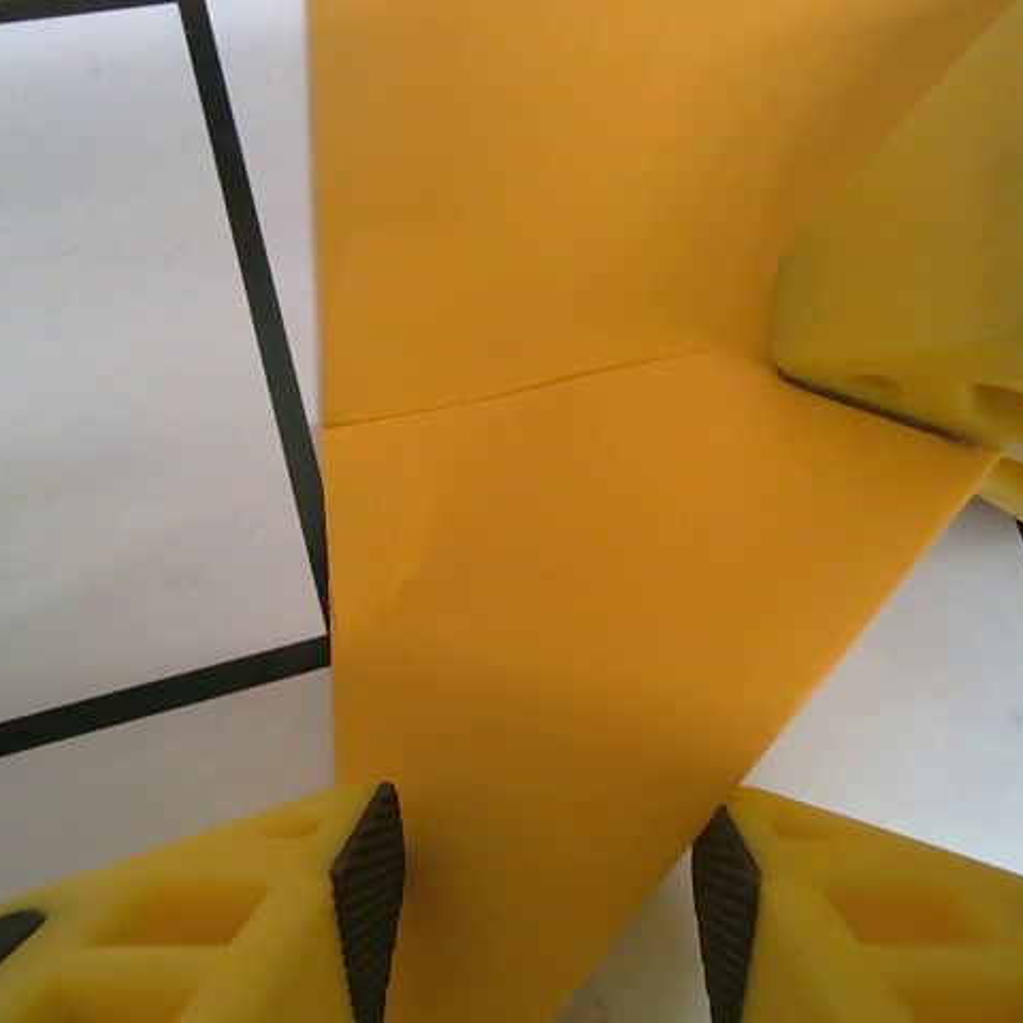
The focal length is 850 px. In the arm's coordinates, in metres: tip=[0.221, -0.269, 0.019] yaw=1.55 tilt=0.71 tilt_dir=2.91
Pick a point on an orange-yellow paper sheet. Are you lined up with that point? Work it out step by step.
Orange-yellow paper sheet: at (612, 544)
Spot straight below the gripper: (535, 814)
Offset right in the picture ≈ 0.010 m
Offset up in the picture ≈ 0.034 m
Picture right, in the arm's axes = (cos(yaw), sin(yaw)) = (cos(1.55), sin(1.55)) = (0.021, 1.000)
Picture up, in the arm's axes = (-sin(yaw), cos(yaw)) = (-1.000, 0.021)
Move = offset right · picture right + offset up · picture up = 0.010 · (0.021, 1.000) + 0.034 · (-1.000, 0.021) = (-0.034, 0.011) m
New position = tip + move = (0.221, -0.269) + (-0.034, 0.011) = (0.187, -0.258) m
Distance to move = √((-0.034)² + 0.011²) = 0.036 m
Lined up (within 0.02 m)? 0.036 ≥ 0.02, so no
